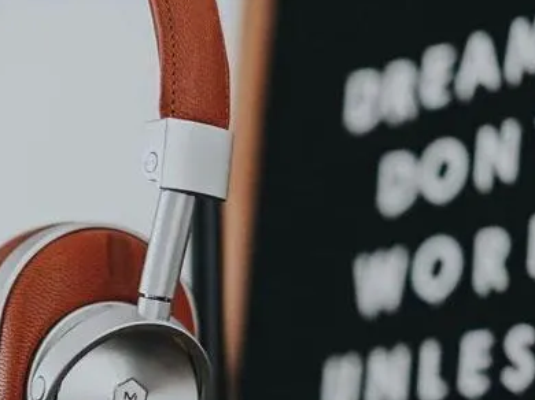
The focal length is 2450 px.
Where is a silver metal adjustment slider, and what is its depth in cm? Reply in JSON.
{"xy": [180, 188], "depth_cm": 66.1}
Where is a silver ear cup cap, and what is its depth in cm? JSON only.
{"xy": [117, 399], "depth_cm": 66.3}
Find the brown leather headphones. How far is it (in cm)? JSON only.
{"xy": [54, 308], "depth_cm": 67.1}
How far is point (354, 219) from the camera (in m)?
0.86
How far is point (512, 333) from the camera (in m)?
0.80
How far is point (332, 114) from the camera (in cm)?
88.0
